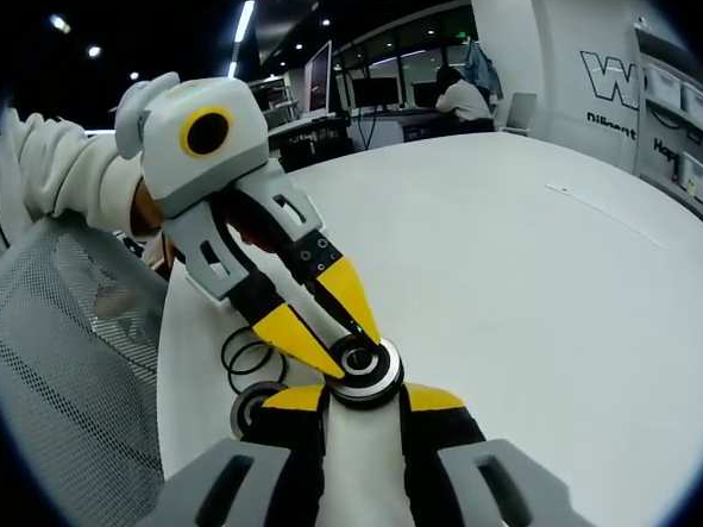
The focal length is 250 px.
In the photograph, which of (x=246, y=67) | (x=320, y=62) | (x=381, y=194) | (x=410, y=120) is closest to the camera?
(x=381, y=194)

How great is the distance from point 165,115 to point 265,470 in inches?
5.63

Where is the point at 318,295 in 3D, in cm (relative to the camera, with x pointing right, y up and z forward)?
(-1.8, -1.7, 13.4)

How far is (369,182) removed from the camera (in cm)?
41.1

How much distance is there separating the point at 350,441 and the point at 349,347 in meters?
0.052

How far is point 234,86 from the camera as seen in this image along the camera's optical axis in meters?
0.093

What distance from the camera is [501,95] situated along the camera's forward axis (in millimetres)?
1685

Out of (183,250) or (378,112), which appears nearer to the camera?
(183,250)

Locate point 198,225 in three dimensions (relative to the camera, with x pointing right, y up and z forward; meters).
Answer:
(-0.086, 0.022, 0.122)

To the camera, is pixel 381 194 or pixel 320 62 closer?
pixel 381 194

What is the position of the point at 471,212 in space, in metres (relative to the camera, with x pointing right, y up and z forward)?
(0.144, 0.062, 0.276)

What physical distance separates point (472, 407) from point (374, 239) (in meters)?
0.186

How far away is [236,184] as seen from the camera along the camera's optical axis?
138mm

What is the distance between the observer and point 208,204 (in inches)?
5.07

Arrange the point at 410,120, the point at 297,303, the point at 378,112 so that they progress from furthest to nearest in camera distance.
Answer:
1. the point at 378,112
2. the point at 410,120
3. the point at 297,303

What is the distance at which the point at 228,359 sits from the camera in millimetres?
160

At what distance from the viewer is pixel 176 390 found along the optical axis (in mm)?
138

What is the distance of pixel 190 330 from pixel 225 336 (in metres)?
0.045

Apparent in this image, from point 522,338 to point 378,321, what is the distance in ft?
0.331

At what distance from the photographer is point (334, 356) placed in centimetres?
12.8

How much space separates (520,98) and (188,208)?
2563mm

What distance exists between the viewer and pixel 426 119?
1762mm

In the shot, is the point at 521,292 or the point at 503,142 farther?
the point at 503,142
